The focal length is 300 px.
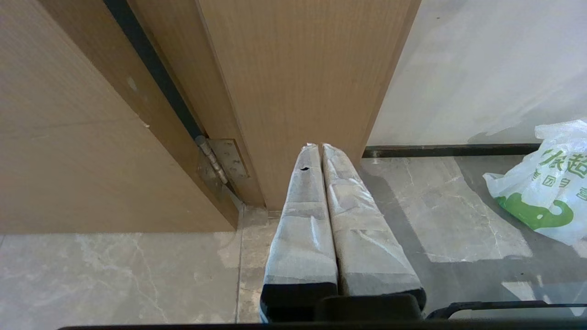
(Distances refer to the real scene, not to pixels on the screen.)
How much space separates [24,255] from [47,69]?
0.759 metres

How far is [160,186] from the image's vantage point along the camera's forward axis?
1.531 ft

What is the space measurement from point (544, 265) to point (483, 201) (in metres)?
0.191

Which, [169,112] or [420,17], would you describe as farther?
[420,17]

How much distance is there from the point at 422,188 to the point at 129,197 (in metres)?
0.686

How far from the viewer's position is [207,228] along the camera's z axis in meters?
0.701

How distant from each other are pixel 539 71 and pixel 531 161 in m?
0.181

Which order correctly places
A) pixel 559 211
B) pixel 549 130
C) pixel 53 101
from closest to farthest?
1. pixel 53 101
2. pixel 549 130
3. pixel 559 211

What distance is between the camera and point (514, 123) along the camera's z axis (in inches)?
28.00

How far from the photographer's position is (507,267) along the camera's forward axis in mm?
705

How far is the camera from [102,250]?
2.398ft

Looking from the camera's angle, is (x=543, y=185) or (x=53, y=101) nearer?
(x=53, y=101)

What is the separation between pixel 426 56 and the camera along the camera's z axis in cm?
51.7

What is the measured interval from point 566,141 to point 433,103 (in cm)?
24.5

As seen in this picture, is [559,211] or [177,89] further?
[559,211]

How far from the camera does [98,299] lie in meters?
0.688

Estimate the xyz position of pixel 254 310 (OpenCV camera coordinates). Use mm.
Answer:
(-89, 320, 672)

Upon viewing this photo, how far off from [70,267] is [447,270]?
91.2 centimetres

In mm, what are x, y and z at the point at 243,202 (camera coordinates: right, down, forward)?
(-130, 84, 764)

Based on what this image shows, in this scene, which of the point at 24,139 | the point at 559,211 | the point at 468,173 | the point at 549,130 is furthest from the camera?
the point at 468,173

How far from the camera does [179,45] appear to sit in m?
0.309

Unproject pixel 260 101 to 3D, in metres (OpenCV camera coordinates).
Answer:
(-0.041, -0.085, 0.368)

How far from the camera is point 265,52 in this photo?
29.8 centimetres
